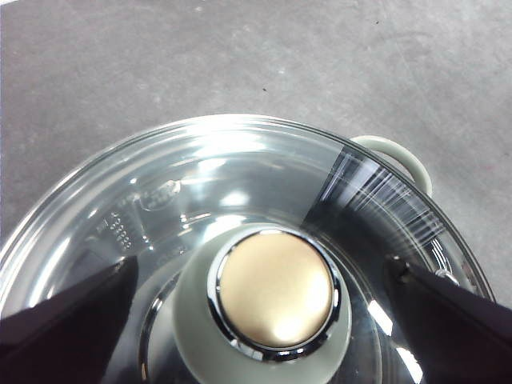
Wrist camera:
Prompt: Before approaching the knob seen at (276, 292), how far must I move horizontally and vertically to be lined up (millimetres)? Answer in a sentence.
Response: Shift 5 mm right and 5 mm down.

